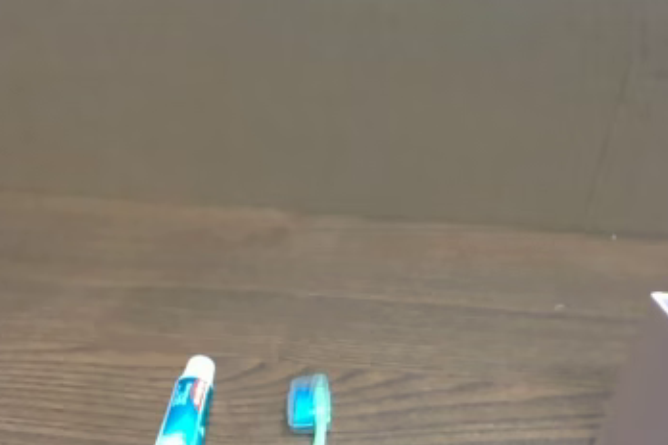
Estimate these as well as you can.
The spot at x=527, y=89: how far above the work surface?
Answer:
13.2 cm
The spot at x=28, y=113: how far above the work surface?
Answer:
8.1 cm
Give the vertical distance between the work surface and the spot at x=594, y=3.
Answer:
20.5 cm
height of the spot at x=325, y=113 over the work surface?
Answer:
9.9 cm
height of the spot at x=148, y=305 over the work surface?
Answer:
0.0 cm
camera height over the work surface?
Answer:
24.7 cm
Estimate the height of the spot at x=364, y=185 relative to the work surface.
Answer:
3.2 cm
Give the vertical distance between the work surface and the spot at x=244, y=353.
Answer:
0.0 cm
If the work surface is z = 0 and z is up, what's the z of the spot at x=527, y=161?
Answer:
6.7 cm
